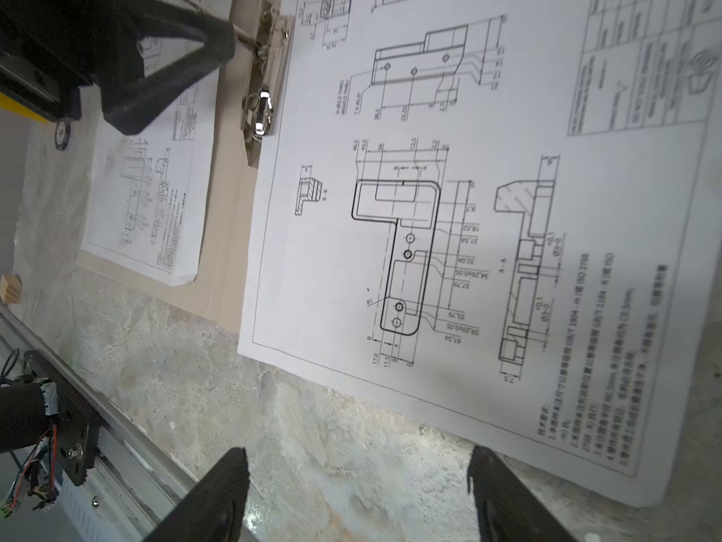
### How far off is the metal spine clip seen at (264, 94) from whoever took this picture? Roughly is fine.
About 21 centimetres

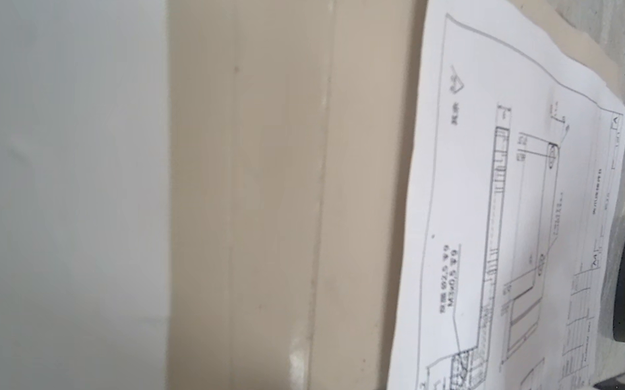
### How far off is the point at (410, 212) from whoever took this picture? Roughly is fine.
About 11 centimetres

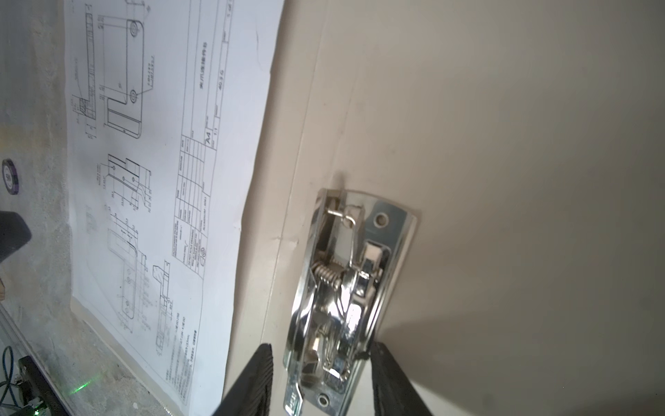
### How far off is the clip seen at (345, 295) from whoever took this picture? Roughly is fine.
About 10 centimetres

